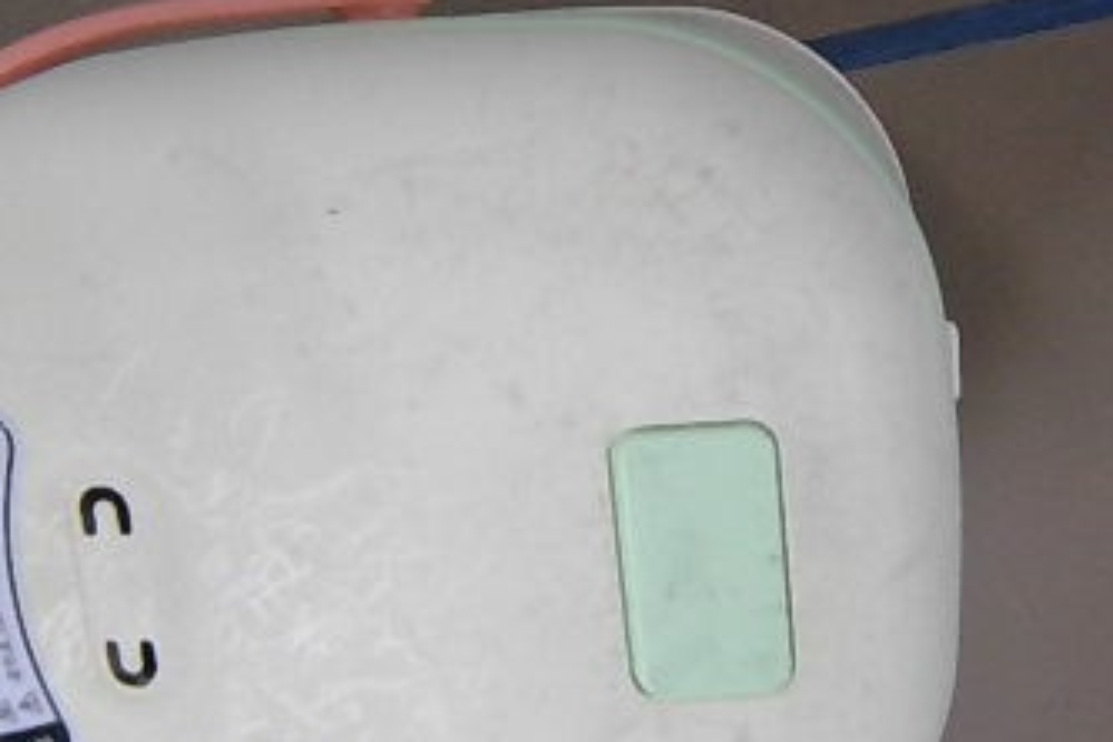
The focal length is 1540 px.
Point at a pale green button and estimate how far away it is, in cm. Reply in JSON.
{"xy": [700, 509], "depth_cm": 23.5}
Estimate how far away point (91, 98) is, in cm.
23.7
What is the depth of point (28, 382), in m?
0.239
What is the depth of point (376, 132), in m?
0.229
